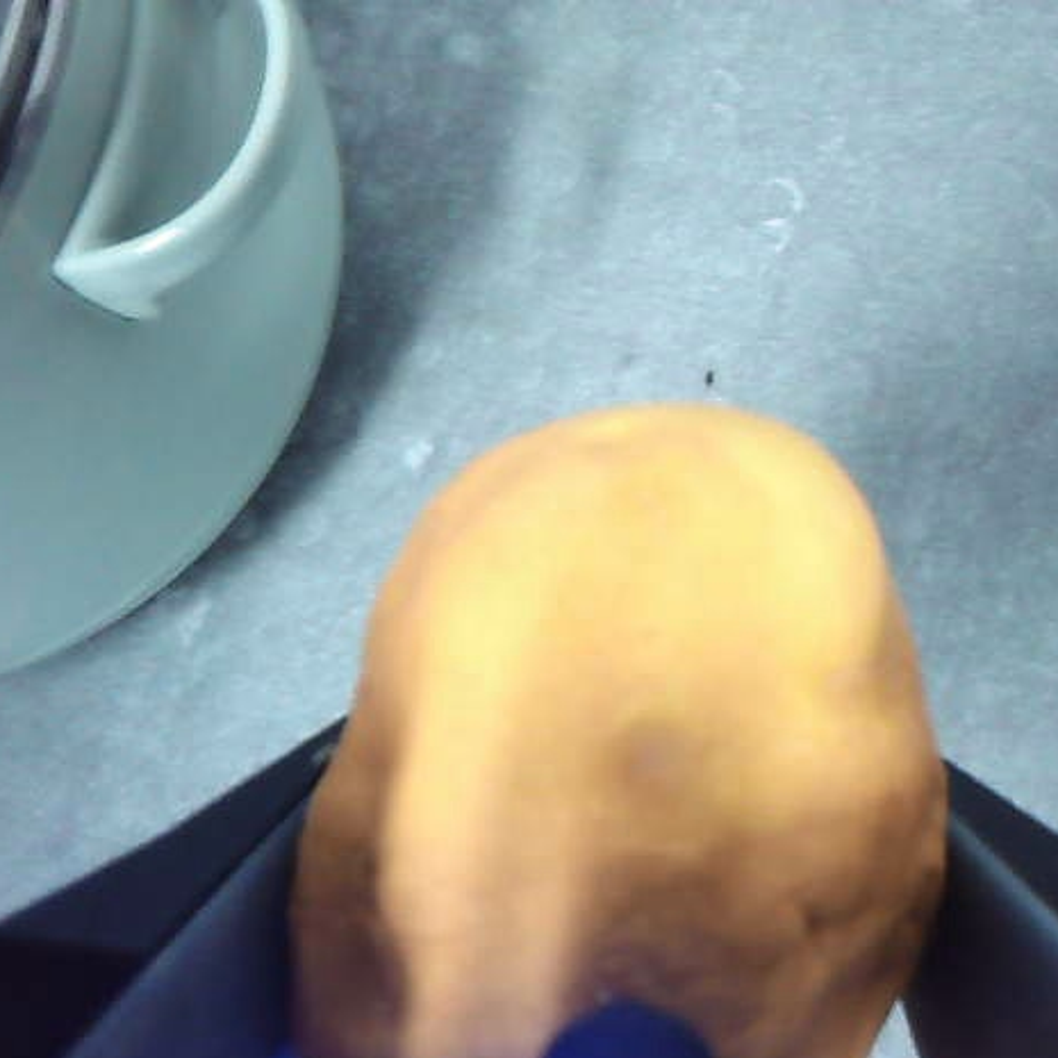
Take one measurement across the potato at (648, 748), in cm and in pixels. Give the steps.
Actual size ≈ 5.4 cm
Endpoints: (340, 748), (936, 748)
Size in pixels = 936 - 340 = 596 px
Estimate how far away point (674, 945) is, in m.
0.076
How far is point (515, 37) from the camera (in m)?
0.317
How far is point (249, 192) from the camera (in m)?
0.184
